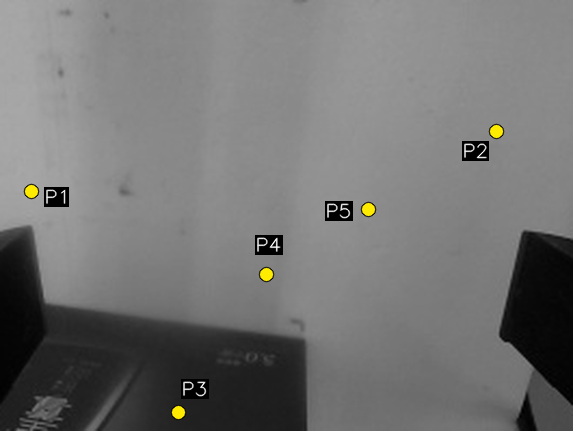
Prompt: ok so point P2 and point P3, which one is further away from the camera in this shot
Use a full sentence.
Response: Ranking point P2 and point P3 by depth, the farther comes out as point P2.

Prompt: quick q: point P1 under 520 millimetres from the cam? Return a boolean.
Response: true

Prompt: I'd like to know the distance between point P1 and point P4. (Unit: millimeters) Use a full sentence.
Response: The straight-line distance between point P1 and point P4 is 156 millimetres.

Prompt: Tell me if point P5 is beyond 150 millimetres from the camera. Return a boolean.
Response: true

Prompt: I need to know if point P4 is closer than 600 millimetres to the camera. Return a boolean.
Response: true

